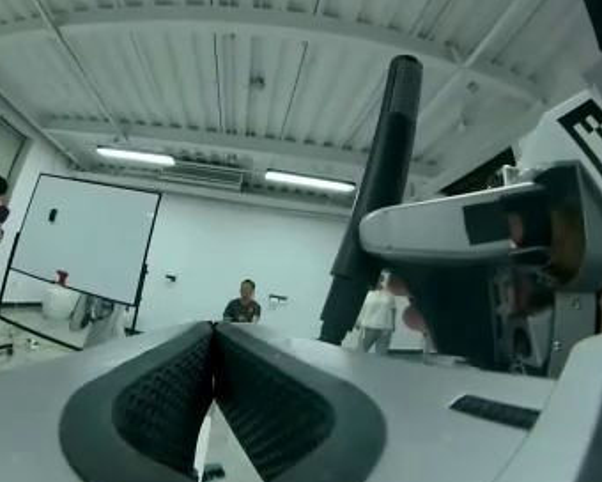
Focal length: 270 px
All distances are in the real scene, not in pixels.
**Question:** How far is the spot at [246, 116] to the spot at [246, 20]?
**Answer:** Best guess: 1.65 meters.

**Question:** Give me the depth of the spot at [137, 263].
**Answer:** It's about 2.10 meters away.

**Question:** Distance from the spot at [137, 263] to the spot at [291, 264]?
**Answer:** Estimated: 3.78 meters.

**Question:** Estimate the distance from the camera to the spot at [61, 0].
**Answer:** Maybe 1.21 meters.

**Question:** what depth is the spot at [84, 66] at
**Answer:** Close to 2.08 meters.

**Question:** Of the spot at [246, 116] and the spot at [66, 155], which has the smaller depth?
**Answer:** That's the spot at [246, 116].

